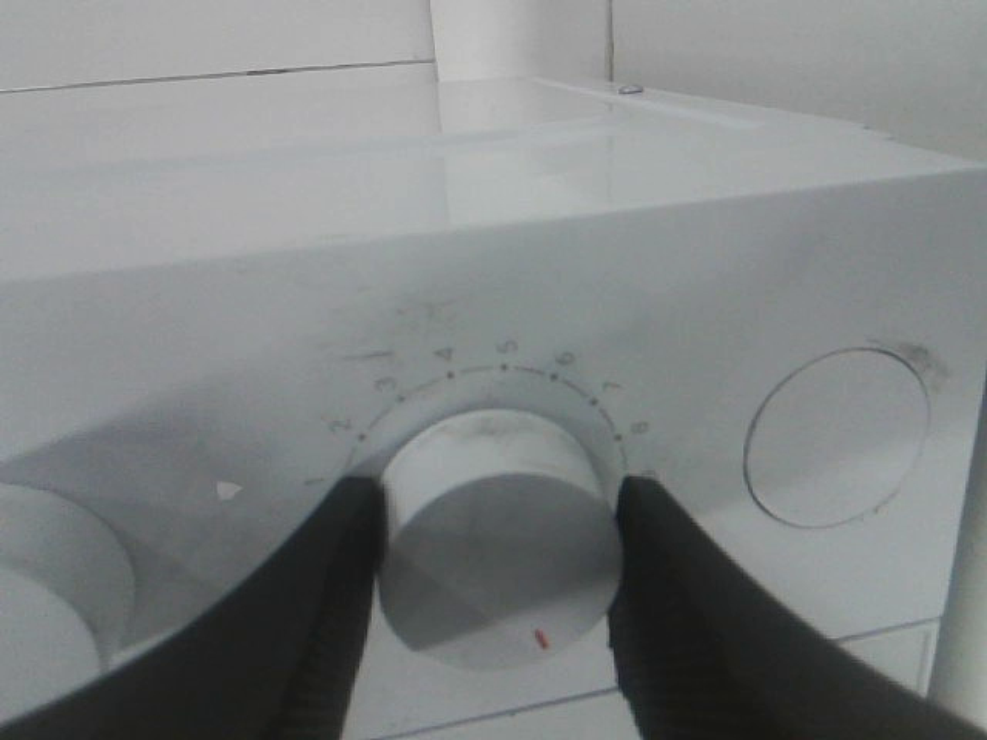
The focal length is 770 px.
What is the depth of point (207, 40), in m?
0.808
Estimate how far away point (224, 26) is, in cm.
80.6
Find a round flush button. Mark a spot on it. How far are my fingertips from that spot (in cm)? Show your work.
Where the fingertips would meet: at (494, 542), depth ≈ 12.0 cm
Round flush button: at (836, 437), depth ≈ 12.9 cm
Ahead = object depth - fingertip depth = 12.9 - 12.0 = 0.9 cm
Right of the fingertips ≈ 5.7 cm
Down from the fingertips ≈ -1.5 cm
Straight-line distance = sqrt(ahead^2 + right^2 + down^2) = sqrt(0.9^2 + 5.7^2 + (-1.5)^2) = 6.0 cm
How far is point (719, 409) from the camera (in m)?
0.121
